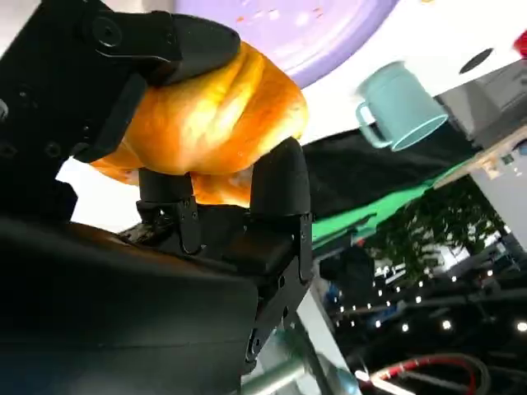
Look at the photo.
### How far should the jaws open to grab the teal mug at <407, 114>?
~9.4 cm

